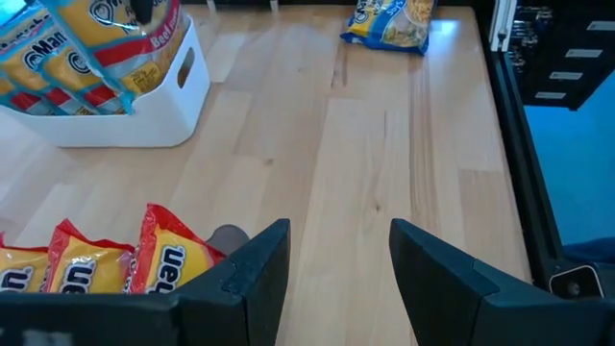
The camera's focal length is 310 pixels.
Does the packet at 88,262 fall inside the left half of the frame?
yes
If an object sitting exactly at the photo's centre swapped places with the white container at 159,126, which way would the white container at 159,126 move, right or left?
right
